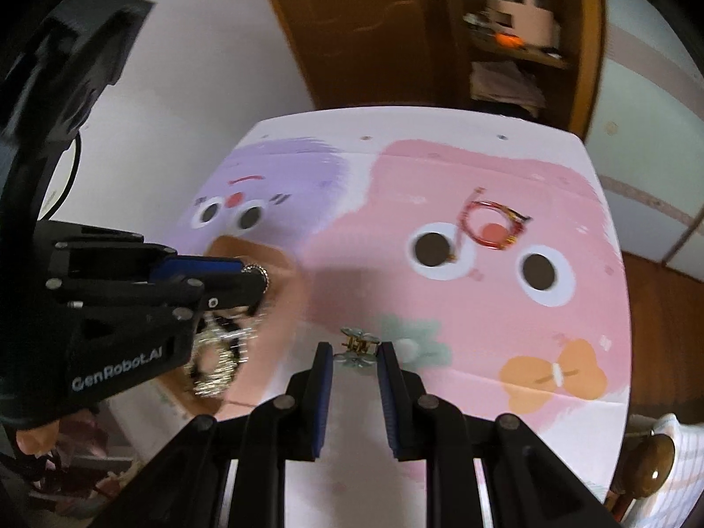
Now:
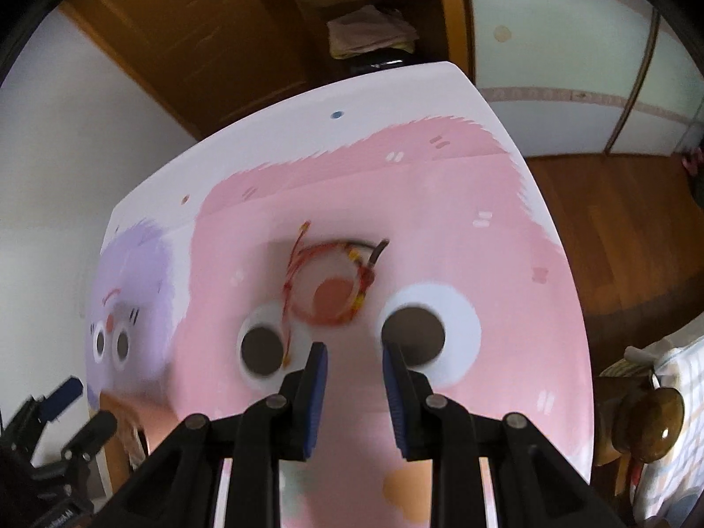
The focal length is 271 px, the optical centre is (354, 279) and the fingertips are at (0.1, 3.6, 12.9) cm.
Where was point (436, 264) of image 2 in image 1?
[555, 240]
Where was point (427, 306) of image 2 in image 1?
[549, 259]
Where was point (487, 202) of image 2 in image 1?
[585, 222]
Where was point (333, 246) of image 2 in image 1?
[498, 207]
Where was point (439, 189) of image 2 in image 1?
[560, 204]
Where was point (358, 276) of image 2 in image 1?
[513, 228]
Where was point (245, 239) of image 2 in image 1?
[429, 180]
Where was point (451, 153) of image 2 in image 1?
[569, 189]
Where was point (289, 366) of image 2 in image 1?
[454, 262]
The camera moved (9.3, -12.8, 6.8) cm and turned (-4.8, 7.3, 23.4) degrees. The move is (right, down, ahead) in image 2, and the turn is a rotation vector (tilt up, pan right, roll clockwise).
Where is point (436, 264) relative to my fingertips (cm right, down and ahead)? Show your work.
Match in image 1: (555, 240)
Lens distortion: too large to triangulate
Depth ≈ 17.8 cm
Right of the camera ≈ 5.6 cm
Down from the camera ≈ -1.0 cm
From the fingertips = (right, down, depth) - fingertips = (5.6, -1.0, 17.8) - (0.1, 3.6, 12.9) = (5.5, -4.6, 4.9) cm
Between the fingers? no
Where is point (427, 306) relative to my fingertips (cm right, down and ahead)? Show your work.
Match in image 1: (549, 259)
Lens distortion: too large to triangulate
Depth ≈ 17.1 cm
Right of the camera ≈ 4.8 cm
Down from the camera ≈ 1.7 cm
From the fingertips = (right, down, depth) - fingertips = (4.8, 1.7, 17.1) - (0.1, 3.6, 12.9) = (4.7, -1.9, 4.2) cm
Between the fingers? no
